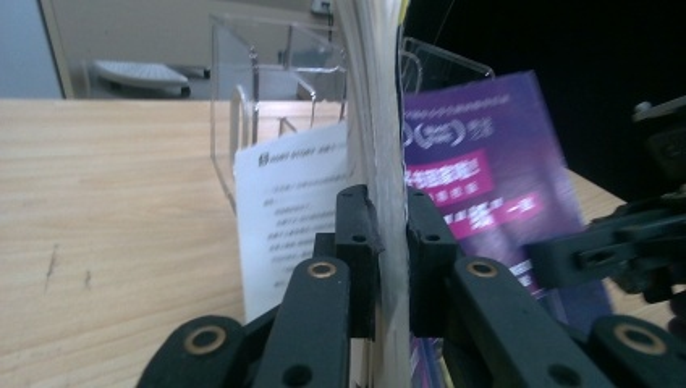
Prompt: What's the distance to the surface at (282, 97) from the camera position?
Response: 0.265m

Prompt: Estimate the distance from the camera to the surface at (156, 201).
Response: 0.304m

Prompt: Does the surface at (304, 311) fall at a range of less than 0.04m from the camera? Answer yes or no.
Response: no

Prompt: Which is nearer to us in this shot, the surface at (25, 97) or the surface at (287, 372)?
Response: the surface at (287, 372)

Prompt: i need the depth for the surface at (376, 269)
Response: 0.080m

